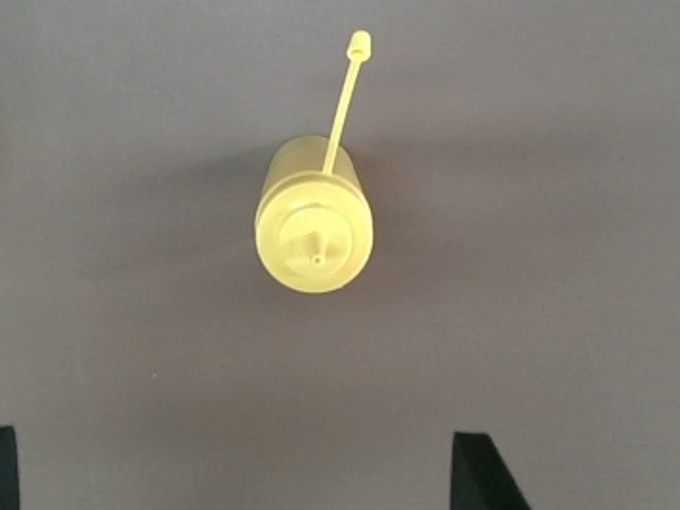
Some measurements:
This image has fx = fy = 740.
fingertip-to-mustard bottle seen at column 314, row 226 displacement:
25 millimetres right, 12 millimetres up and 217 millimetres forward.
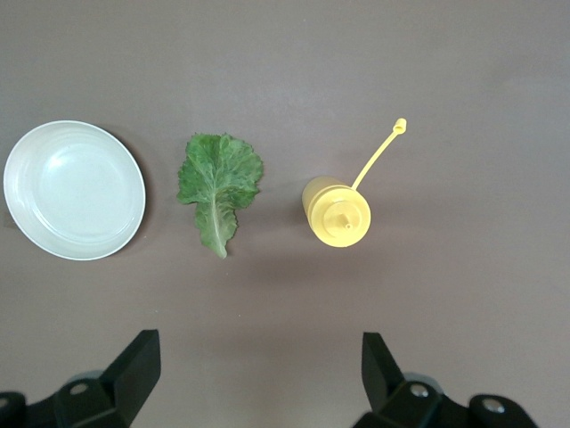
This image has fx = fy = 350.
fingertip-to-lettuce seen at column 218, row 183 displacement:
83 millimetres left, 67 millimetres up and 336 millimetres forward.
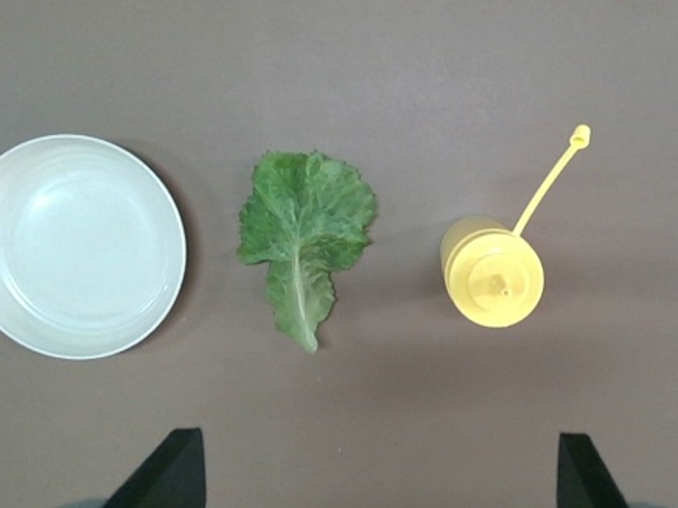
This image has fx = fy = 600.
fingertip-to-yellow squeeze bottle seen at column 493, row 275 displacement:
55 millimetres right, 5 millimetres up and 217 millimetres forward.
